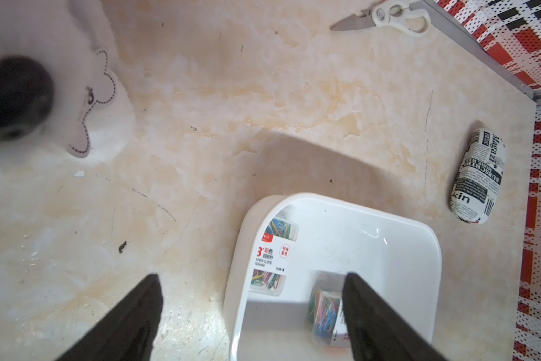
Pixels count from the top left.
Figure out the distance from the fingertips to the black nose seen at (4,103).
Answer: 93 millimeters.
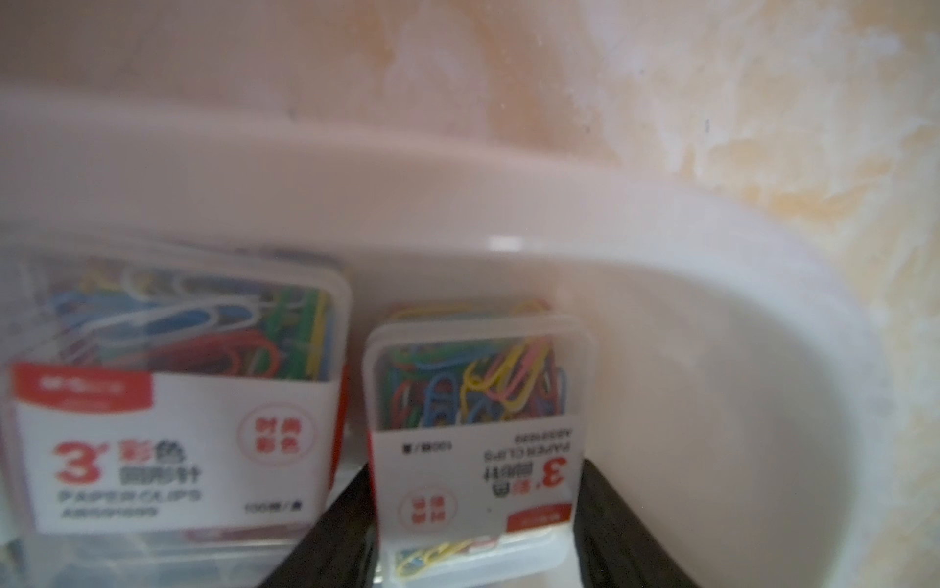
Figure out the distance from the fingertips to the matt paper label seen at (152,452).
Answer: 73 millimeters.
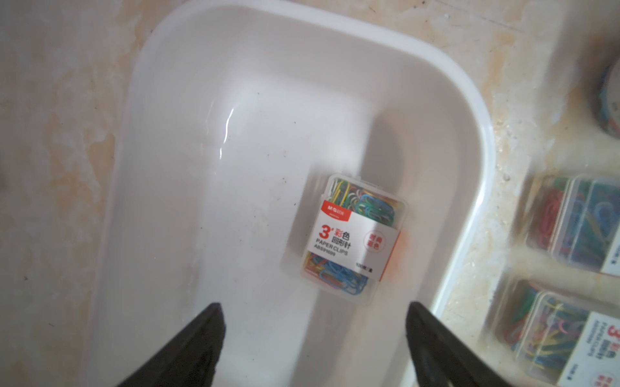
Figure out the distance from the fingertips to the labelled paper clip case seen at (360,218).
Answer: 57 millimeters.
